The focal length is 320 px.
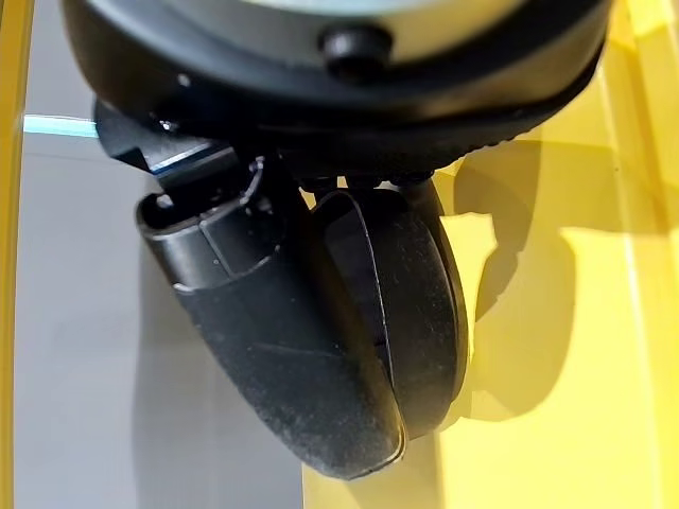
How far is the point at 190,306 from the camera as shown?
50mm

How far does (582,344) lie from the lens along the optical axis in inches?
3.61

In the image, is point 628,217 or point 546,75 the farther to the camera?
point 628,217

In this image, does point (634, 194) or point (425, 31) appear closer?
point (425, 31)

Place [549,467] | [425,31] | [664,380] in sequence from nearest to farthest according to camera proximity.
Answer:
[425,31]
[664,380]
[549,467]

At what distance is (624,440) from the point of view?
3.22 inches

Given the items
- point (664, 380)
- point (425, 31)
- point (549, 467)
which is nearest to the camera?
point (425, 31)

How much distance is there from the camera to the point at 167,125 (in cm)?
5.2

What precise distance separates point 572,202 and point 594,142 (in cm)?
1.7

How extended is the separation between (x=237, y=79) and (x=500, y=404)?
13.0 cm

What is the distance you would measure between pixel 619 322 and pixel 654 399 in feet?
0.062

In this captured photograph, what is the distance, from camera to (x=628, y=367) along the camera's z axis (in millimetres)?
81

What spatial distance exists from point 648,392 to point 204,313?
10.3 cm

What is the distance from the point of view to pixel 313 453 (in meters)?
0.063

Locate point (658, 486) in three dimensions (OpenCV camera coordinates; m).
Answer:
(0.078, 0.054, 0.074)

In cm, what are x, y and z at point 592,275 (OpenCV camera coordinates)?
(7.2, 0.3, 9.0)

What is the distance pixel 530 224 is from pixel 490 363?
0.053 meters

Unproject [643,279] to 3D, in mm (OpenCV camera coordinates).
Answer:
(76, 4, 79)

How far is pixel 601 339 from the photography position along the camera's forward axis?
0.286 feet

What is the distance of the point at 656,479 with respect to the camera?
7.5 centimetres

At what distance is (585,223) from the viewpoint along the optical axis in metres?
0.092

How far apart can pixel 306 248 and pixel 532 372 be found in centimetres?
9.7

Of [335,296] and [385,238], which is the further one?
[385,238]
